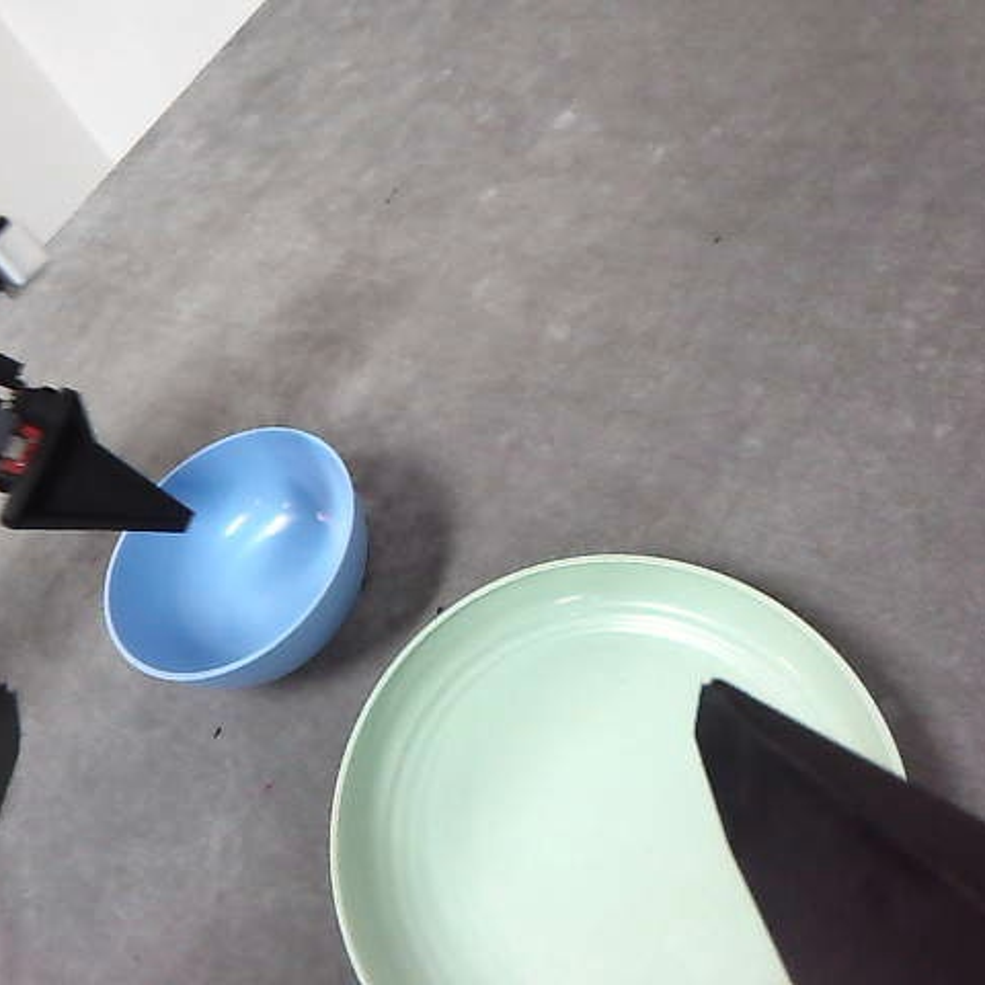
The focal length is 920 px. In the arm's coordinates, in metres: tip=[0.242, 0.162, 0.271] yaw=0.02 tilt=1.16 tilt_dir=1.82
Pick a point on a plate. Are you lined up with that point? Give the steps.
Plate: at (530, 836)
Where the gripper would land if lowered straight down: below the picture
Error right in the picture ≈ -0.049 m
Error up in the picture ≈ 0.074 m
Picture right, in the arm's axes = (cos(yaw), sin(yaw)) = (cos(0.02), sin(0.02)) = (1.000, 0.020)
Picture up, in the arm's axes = (-sin(yaw), cos(yaw)) = (-0.020, 1.000)
Move = error right × picture right + error up × picture up = -0.049 × (1.000, 0.020) + 0.074 × (-0.020, 1.000) = (-0.050, 0.073) m
Target = tip + move = (0.242, 0.162) + (-0.050, 0.073) = (0.192, 0.235) m
Distance to move = √((-0.050)² + 0.073²) = 0.088 m
Lined up (within 0.02 m)? 0.088 ≥ 0.02, so no
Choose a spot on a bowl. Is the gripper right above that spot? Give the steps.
Bowl: at (224, 604)
Where the gripper would land if lowered straight down: below the picture
Error right in the picture ≈ -0.183 m
Error up in the picture ≈ 0.206 m
Picture right, in the arm's axes = (cos(yaw), sin(yaw)) = (cos(0.02), sin(0.02)) = (1.000, 0.020)
Picture up, in the arm's axes = (-sin(yaw), cos(yaw)) = (-0.020, 1.000)
Move = error right × picture right + error up × picture up = -0.183 × (1.000, 0.020) + 0.206 × (-0.020, 1.000) = (-0.187, 0.202) m
Target = tip + move = (0.242, 0.162) + (-0.187, 0.202) = (0.055, 0.364) m
Distance to move = √((-0.187)² + 0.202²) = 0.275 m
Lined up (within 0.02 m)? 0.275 ≥ 0.02, so no
